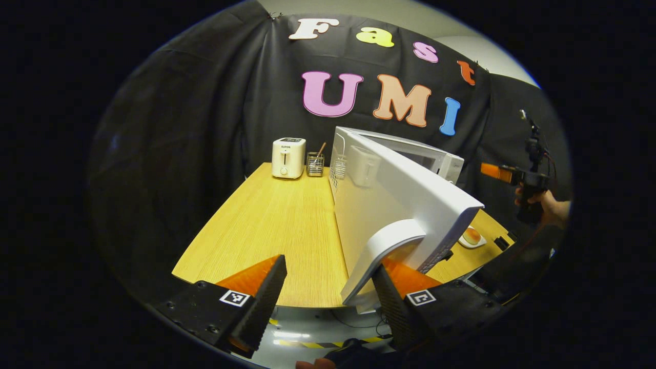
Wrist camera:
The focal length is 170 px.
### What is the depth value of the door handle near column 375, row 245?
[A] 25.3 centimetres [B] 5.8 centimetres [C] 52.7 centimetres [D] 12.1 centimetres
[D]

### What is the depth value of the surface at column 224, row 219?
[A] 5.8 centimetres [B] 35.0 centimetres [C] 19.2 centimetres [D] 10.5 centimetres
[B]

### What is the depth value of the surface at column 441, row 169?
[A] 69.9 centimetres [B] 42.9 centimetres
[B]

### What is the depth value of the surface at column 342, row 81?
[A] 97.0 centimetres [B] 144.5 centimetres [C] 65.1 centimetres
[C]

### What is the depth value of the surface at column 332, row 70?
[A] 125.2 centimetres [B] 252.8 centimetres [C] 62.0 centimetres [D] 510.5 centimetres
[C]

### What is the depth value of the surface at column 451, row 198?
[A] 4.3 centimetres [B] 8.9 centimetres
[B]

